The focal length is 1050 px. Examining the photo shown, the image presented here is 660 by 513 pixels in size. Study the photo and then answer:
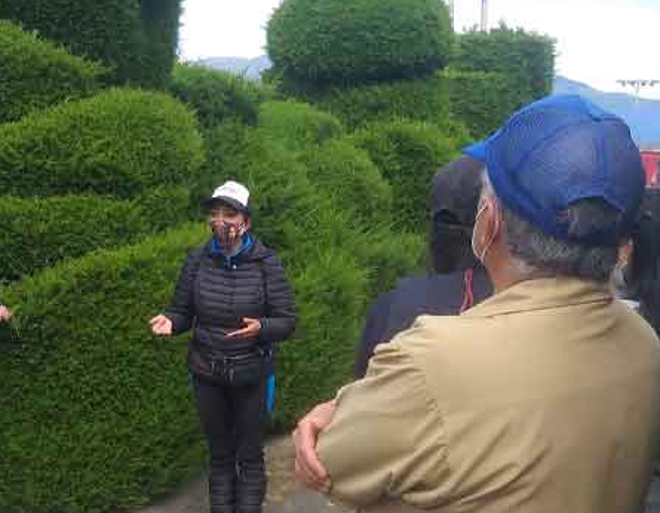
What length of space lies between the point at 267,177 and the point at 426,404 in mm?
5432

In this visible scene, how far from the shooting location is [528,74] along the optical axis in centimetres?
1679

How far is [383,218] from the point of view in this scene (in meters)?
9.91

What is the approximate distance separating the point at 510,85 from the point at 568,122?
1487 cm

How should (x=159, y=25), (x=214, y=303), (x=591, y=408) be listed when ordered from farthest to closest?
(x=159, y=25) > (x=214, y=303) > (x=591, y=408)

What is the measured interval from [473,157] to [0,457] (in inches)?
134

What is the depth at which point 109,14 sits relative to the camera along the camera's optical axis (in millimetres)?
5794

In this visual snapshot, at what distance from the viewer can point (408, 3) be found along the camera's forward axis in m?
11.4

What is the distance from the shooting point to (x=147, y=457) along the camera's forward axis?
18.2 feet

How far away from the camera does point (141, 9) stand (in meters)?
6.20

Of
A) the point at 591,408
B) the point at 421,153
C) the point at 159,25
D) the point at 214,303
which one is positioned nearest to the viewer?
the point at 591,408

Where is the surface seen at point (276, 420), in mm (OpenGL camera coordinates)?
(-365, -1122, -7144)

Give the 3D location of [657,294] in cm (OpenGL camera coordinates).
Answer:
(105, -12, -339)

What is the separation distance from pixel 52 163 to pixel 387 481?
402 cm

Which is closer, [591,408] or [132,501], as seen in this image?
[591,408]

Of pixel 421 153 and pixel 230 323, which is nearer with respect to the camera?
pixel 230 323

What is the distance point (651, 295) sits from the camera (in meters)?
3.39

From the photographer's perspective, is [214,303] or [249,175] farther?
[249,175]

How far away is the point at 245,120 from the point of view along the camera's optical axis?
7.44 m

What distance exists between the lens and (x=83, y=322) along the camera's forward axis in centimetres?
519

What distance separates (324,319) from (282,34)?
5.07 m

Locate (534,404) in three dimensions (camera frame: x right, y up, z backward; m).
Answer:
(0.32, -0.23, -1.66)

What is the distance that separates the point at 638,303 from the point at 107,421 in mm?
2952
